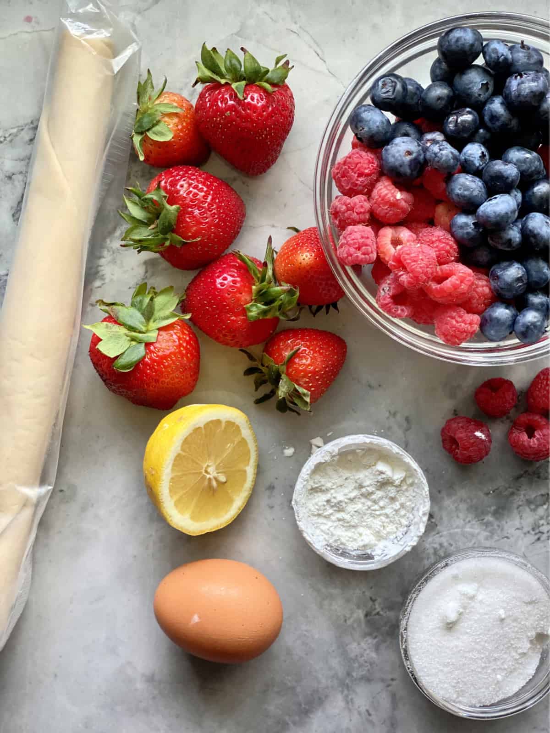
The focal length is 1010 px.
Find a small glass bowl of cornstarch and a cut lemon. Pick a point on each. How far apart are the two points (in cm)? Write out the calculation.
Small glass bowl of cornstarch: pixel (361, 502), depth ≈ 47.4 cm
Cut lemon: pixel (201, 466), depth ≈ 46.0 cm
Offset in the image plane ≈ 7.6 cm
Depth offset = 47.4 - 46.0 = 1.4 cm
Straight-line distance = √(offset in the image plane² + depth offset²) = √(7.6² + 1.4²) = 7.7 cm
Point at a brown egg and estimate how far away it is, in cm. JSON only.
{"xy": [218, 610], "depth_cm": 44.9}
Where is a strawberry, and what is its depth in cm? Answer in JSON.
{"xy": [244, 108], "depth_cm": 44.5}
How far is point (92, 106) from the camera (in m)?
0.466
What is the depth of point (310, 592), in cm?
48.9
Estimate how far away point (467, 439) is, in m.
0.471
